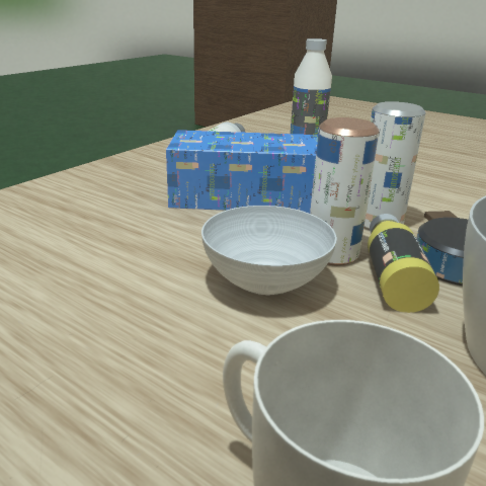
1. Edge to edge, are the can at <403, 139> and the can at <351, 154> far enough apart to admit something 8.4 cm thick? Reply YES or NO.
NO
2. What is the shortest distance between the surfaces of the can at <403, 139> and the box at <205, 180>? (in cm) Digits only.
1.1
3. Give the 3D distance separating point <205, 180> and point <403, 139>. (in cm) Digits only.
22.2
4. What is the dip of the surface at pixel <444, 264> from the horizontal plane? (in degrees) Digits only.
90
